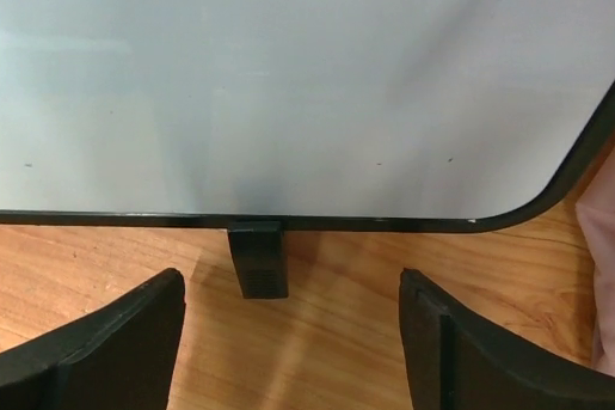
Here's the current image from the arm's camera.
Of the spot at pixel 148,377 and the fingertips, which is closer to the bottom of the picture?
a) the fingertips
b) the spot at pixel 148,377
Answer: b)
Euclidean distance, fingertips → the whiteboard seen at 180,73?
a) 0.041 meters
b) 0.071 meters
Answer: b)
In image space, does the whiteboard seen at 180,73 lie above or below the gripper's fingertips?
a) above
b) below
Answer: a)
